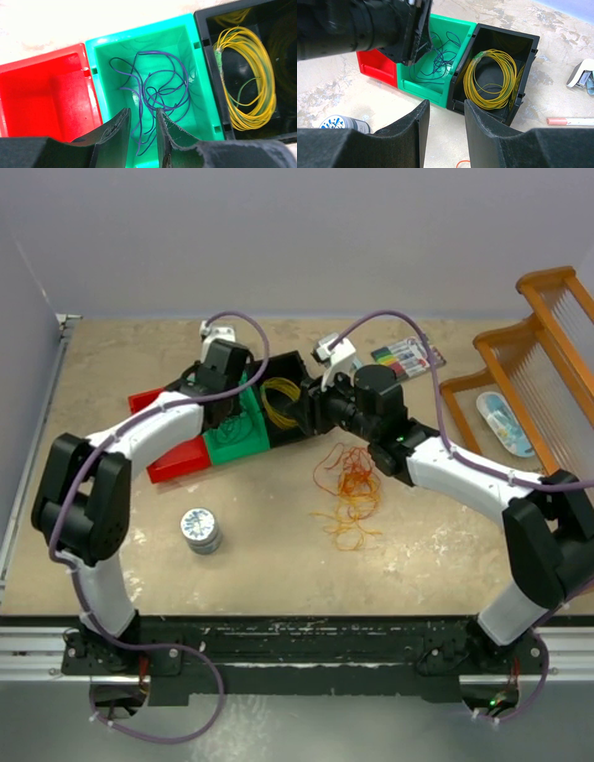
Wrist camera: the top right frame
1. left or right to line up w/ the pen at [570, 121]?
Right
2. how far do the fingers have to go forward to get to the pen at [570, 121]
About 39 mm
